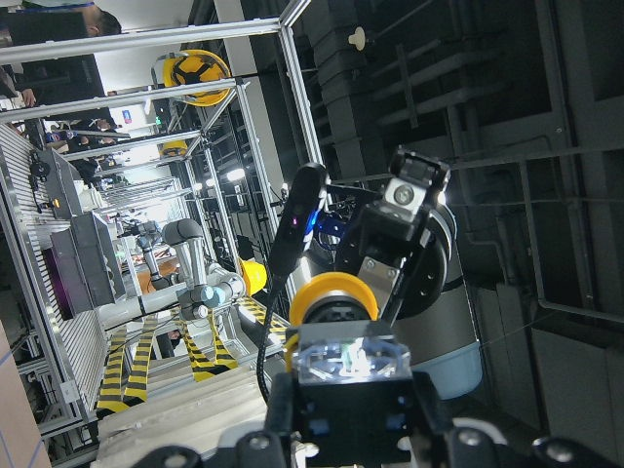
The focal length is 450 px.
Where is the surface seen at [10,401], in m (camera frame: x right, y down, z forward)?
(-0.627, 0.345, 0.918)

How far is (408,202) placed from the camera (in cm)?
19.6

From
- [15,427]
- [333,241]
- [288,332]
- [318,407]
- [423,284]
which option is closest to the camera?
[318,407]

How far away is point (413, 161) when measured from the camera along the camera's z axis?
20.0 centimetres

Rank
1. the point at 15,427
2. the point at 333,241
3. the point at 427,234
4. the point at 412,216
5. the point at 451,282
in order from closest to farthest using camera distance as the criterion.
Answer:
the point at 412,216, the point at 427,234, the point at 333,241, the point at 451,282, the point at 15,427

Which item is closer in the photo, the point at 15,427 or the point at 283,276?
the point at 283,276

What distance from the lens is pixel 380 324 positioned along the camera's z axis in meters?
0.160

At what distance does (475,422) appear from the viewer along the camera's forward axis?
120 millimetres

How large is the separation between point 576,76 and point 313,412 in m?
3.188

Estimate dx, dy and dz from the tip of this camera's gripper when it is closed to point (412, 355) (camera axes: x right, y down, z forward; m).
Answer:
(0.074, 0.050, 0.239)

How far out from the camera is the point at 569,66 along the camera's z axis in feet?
9.013

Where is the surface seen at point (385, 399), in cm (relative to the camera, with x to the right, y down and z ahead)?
(2.2, 5.2, 14.2)

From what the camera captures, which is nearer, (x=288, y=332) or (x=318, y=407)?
(x=318, y=407)

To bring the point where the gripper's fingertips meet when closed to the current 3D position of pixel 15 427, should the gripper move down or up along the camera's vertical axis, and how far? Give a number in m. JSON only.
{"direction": "down", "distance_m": 0.332}

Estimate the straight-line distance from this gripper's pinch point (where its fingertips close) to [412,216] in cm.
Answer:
8.3

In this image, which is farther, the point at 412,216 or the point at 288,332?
the point at 412,216

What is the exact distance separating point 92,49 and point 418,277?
109.2 centimetres

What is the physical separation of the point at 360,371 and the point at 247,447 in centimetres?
4.7

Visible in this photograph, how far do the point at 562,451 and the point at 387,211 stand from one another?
12.2cm

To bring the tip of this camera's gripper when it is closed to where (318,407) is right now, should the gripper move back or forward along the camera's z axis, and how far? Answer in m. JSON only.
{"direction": "back", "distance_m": 0.021}

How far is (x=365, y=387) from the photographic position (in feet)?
0.462

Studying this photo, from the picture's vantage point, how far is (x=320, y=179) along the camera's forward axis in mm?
287

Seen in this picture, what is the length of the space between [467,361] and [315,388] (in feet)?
0.992

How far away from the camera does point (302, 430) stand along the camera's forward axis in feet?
0.457

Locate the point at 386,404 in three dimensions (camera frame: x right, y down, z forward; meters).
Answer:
(0.022, 0.054, 0.142)

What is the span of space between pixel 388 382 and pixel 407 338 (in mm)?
268

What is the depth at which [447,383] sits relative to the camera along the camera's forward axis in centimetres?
39.8
